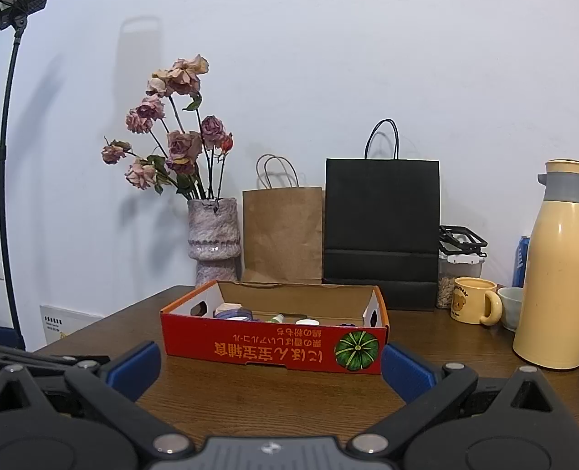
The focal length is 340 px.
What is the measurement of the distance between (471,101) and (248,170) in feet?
2.037

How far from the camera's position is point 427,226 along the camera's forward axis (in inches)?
26.73

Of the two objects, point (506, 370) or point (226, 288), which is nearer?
point (506, 370)

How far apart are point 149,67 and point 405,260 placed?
36.89 inches

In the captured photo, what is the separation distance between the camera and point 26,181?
1.102m

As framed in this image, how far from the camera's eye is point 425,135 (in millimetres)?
771

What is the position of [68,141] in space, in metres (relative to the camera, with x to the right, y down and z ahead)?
(-0.805, -0.366, 1.025)

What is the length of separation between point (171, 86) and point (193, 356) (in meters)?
0.493

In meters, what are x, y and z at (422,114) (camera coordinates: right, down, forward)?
(0.334, -0.306, 0.766)

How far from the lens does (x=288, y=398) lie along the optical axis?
0.369 meters

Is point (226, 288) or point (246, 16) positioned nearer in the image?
point (226, 288)

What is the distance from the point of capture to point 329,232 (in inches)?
28.99

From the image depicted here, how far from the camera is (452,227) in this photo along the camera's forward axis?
742 millimetres

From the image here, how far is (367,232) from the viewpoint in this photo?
0.716 metres

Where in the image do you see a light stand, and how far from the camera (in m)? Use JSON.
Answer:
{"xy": [1, 158], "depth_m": 0.680}

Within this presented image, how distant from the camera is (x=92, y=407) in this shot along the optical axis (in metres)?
0.060

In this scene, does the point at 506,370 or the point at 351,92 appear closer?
the point at 506,370

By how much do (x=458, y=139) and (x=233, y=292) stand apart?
2.143ft
